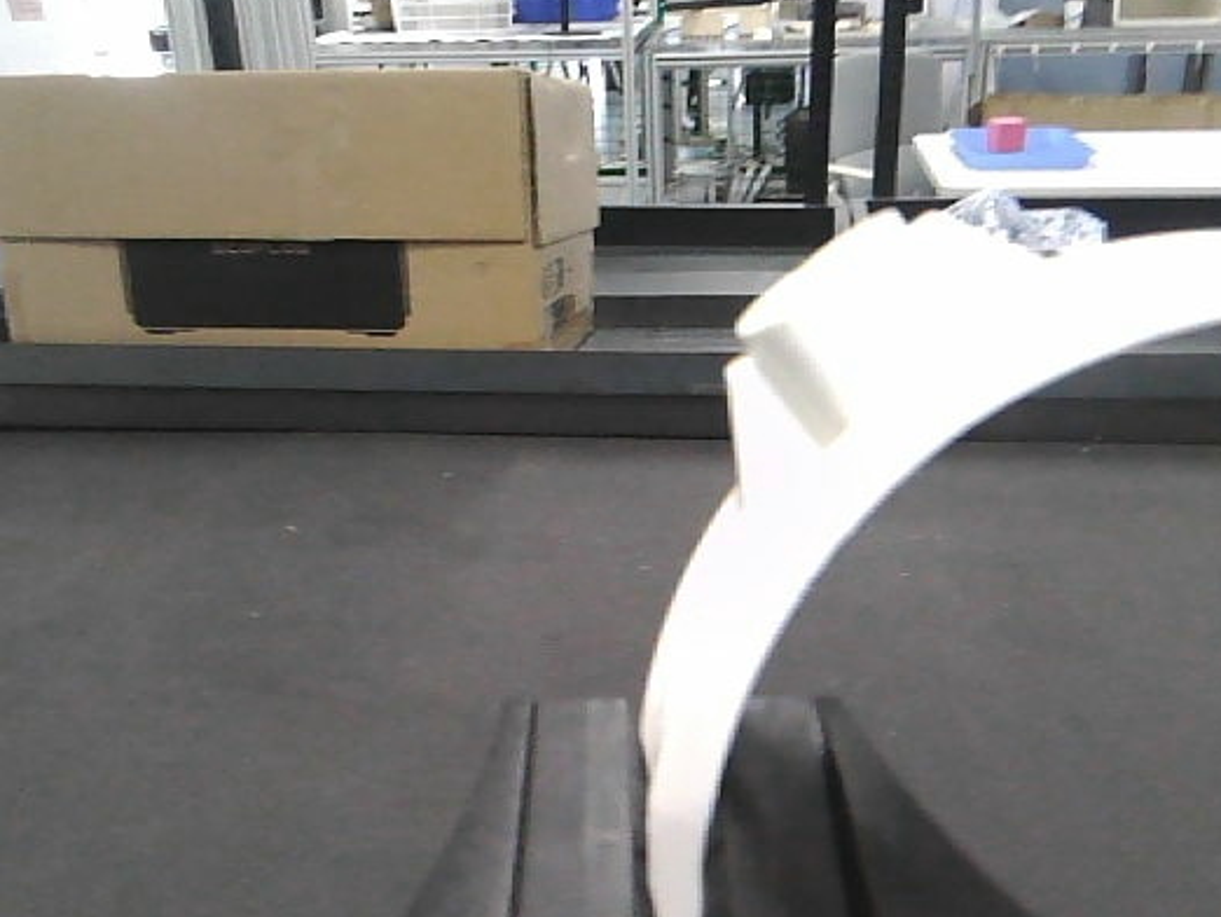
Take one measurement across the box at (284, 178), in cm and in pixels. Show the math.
Real span ≈ 21.5 cm
Opposite edges: (284, 73), (284, 342)
Span in pixels = 342 - 73 = 269 px
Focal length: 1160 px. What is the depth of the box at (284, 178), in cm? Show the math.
Depth = focal length × real span / span in pixels = 1160 × 21.5 / 269 = 92.7 cm
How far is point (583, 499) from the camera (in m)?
0.866
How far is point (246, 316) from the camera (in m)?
0.976
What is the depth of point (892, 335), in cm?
10.3
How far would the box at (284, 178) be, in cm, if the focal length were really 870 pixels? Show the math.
Depth = focal length × real span / span in pixels = 870 × 21.5 / 269 = 69.5 cm
